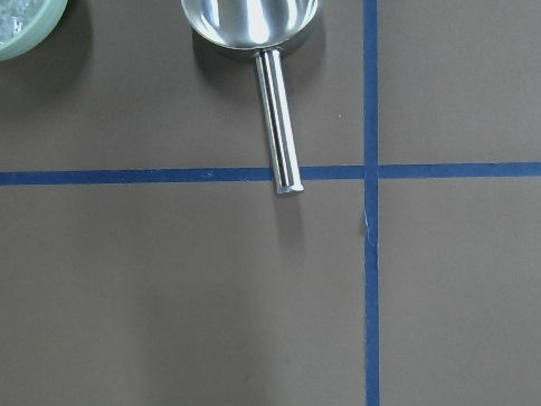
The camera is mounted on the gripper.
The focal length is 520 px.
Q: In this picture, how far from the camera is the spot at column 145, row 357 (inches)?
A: 15.1 in
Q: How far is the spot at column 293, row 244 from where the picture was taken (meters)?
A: 0.379 m
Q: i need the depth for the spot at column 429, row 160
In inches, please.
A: 14.7 in
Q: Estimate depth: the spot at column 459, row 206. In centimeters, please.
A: 37.1 cm
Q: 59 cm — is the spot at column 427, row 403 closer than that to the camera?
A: yes
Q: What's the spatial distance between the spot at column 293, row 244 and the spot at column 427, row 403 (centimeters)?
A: 15.2 cm
